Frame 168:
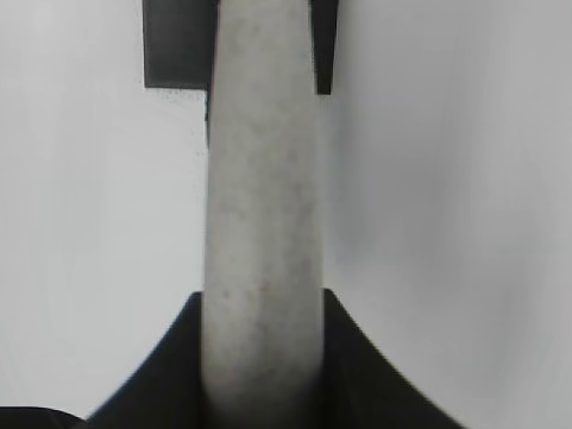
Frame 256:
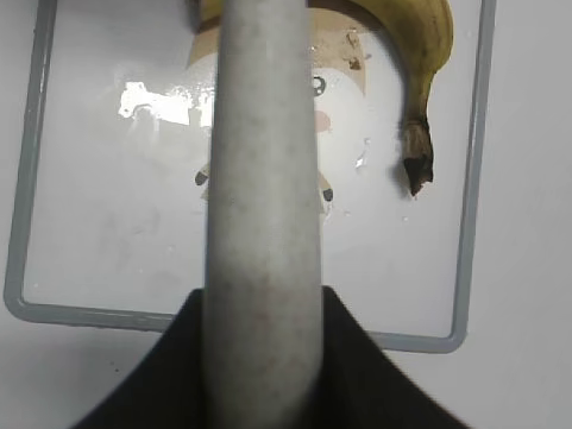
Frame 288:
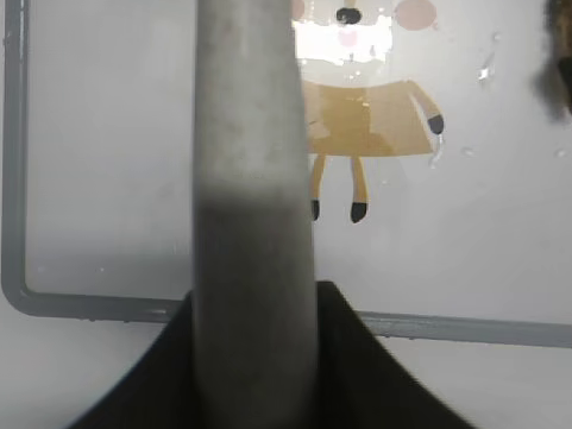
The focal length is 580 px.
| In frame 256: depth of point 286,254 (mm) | 86 |
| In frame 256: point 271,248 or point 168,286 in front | point 271,248 |
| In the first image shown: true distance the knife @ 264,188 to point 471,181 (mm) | 213 |
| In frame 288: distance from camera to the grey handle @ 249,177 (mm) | 85 |
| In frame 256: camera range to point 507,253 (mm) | 309 |
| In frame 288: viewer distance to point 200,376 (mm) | 87 |
